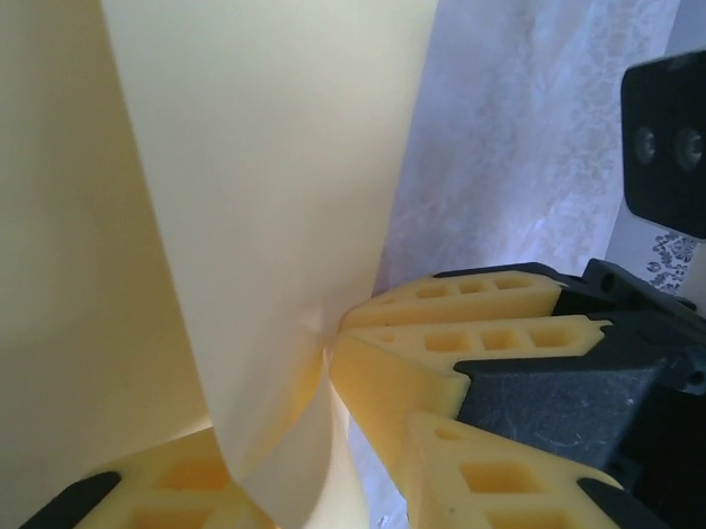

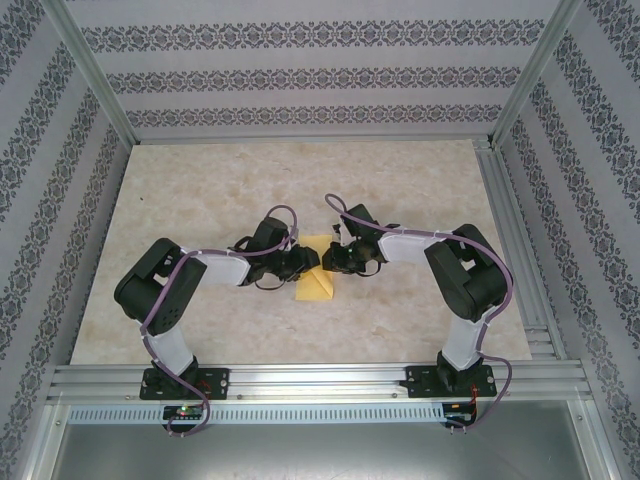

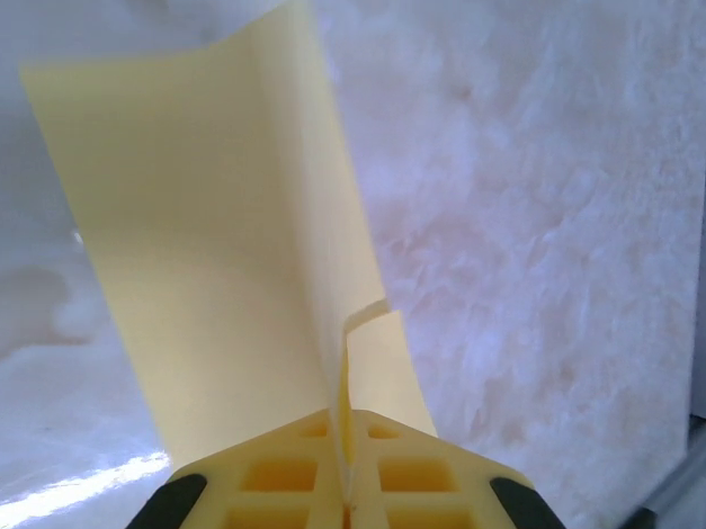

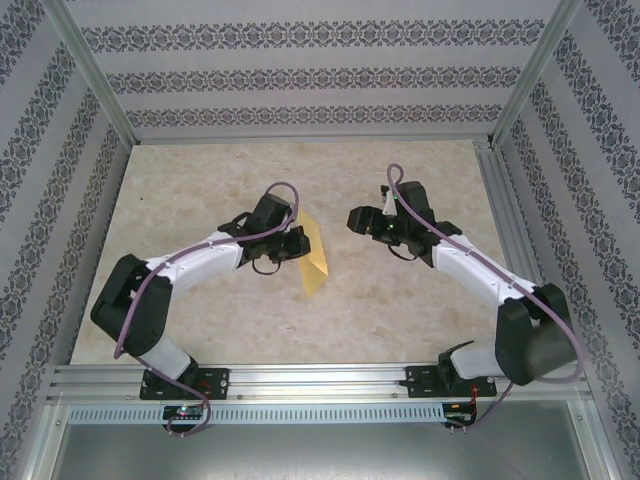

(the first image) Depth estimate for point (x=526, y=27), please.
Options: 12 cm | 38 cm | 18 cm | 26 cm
18 cm
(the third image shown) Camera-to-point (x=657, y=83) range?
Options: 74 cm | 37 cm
37 cm
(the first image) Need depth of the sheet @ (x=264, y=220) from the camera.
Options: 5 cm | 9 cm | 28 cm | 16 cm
9 cm
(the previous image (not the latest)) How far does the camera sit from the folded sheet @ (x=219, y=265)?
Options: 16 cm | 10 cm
16 cm
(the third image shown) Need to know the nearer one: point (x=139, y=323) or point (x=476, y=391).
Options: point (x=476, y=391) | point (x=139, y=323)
point (x=139, y=323)
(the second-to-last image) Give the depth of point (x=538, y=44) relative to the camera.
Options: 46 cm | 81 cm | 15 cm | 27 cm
27 cm
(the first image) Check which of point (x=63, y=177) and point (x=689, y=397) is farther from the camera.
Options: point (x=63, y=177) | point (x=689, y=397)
point (x=689, y=397)
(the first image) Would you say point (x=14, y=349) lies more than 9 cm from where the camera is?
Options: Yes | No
No
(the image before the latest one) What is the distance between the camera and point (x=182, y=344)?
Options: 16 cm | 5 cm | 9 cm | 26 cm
16 cm
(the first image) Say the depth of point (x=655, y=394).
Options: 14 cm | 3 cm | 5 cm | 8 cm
8 cm
